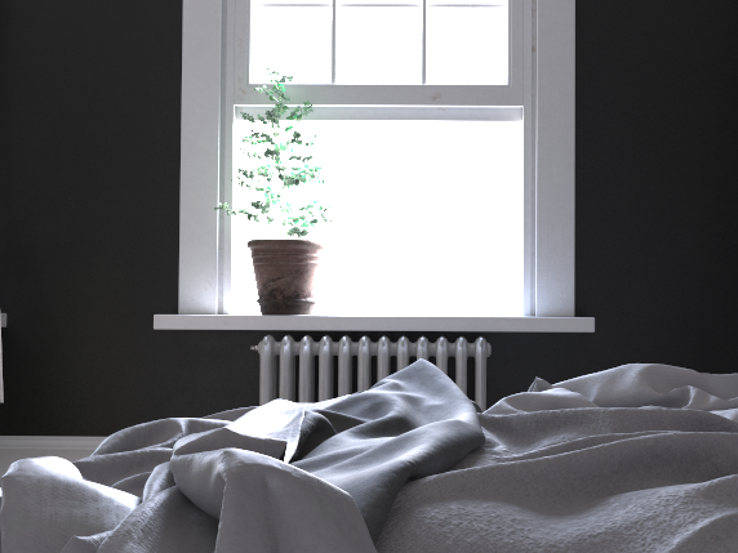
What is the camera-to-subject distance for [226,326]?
5.21 m

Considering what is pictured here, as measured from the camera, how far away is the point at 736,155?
535cm

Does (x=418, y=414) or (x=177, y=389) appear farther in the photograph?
(x=177, y=389)

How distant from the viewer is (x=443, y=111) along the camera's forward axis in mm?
5405

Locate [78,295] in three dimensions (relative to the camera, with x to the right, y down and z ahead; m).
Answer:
(-1.39, 0.09, 5.57)

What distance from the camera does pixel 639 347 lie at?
5362 mm

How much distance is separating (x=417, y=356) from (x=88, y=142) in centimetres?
192

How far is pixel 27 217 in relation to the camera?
220 inches

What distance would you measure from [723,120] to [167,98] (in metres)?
2.67

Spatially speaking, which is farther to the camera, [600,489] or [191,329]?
[191,329]

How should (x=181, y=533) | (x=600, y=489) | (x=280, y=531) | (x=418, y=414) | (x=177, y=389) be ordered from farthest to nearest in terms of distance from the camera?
(x=177, y=389) → (x=418, y=414) → (x=600, y=489) → (x=181, y=533) → (x=280, y=531)

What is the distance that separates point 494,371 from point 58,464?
12.8 feet

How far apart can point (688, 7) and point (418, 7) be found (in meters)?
1.29

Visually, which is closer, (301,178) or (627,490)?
(627,490)

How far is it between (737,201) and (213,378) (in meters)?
2.63

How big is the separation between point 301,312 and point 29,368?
1385 millimetres

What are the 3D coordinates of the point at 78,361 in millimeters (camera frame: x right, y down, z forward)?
(-1385, 406, 5558)

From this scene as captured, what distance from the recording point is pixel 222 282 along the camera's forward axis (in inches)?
213

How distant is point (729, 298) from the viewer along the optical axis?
5.34 meters

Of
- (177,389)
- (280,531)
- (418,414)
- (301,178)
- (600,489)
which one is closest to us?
(280,531)

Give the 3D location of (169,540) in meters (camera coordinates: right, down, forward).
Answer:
(-0.24, 0.31, 1.37)

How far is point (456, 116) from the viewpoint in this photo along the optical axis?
17.7 feet

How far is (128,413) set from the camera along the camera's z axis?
5.53m
